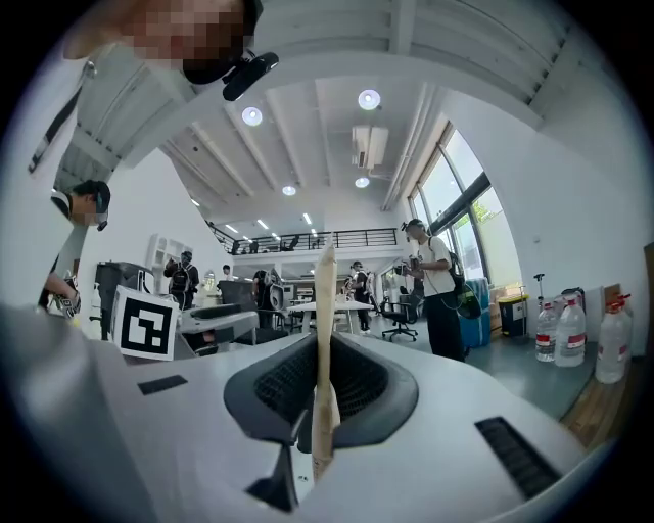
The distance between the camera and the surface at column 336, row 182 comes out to six hundred twenty-seven centimetres.
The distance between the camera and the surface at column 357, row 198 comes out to six hundred forty-three centimetres.
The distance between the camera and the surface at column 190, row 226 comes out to three hundred seven centimetres.
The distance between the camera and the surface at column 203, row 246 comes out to three hundred fifty centimetres.
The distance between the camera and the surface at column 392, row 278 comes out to five hundred eighty-two centimetres.
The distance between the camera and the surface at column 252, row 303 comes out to one hundred sixty-one centimetres.
